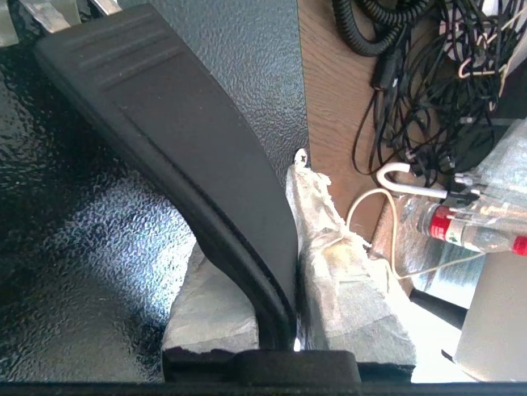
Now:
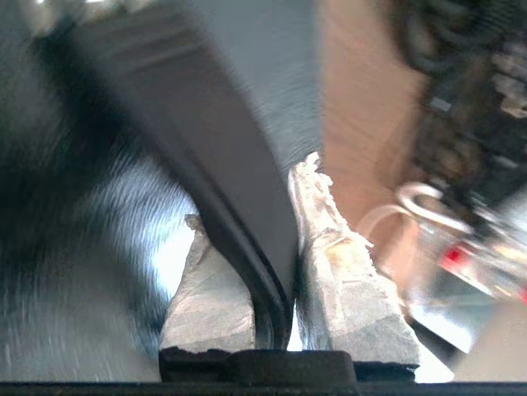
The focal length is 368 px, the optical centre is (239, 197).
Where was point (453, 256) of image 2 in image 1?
[436, 223]
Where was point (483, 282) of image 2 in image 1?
[469, 241]
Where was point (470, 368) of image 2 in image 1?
[473, 323]
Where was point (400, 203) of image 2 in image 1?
[378, 185]
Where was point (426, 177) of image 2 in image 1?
[395, 154]
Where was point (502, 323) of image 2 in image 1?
[496, 274]
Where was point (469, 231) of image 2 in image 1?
[444, 196]
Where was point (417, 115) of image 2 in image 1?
[371, 97]
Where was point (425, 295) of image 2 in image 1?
[416, 262]
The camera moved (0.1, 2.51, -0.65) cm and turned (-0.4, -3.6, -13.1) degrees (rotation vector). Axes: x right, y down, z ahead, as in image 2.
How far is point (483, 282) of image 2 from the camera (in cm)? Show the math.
In image 1: (469, 241)
Lens distortion: small
Without the rotation = (469, 241) rotated by (0.4, 3.6, 13.1) degrees = (485, 296)
Parallax in y = 296 − 282 = 14 px
Pixels from centre = 296 − 197 = 99 px
Depth = (focal length × move down − pixels from centre × move ahead) / parallax = (368 × 2.51 − 99 × (-0.65)) / 14 = (923.68 − (-64.35)) / 14 = 988.03 / 14 = 70.6 cm
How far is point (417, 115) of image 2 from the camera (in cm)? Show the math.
In image 1: (371, 97)
Lens distortion: small
Without the rotation = (371, 97) rotated by (0.4, 3.6, 13.1) degrees = (418, 128)
Parallax in y = 128 − 115 = 13 px
Pixels from centre = 128 − 197 = -69 px
Depth = (focal length × move down − pixels from centre × move ahead) / parallax = (368 × 2.51 − (-69) × (-0.65)) / 13 = (923.68 − 44.85) / 13 = 878.83 / 13 = 67.6 cm
